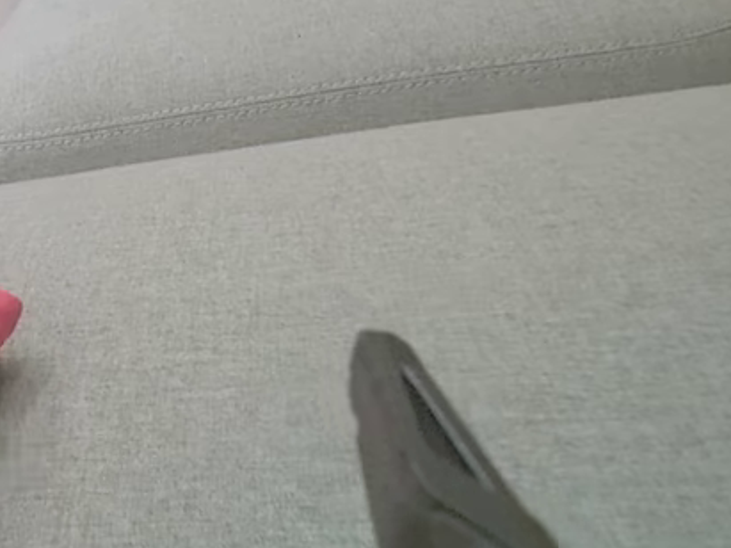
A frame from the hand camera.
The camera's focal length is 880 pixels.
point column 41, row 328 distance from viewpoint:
0.261 m
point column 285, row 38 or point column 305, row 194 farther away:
point column 285, row 38
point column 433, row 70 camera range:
0.539 m
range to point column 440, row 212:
0.311 m
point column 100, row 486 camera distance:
0.206 m
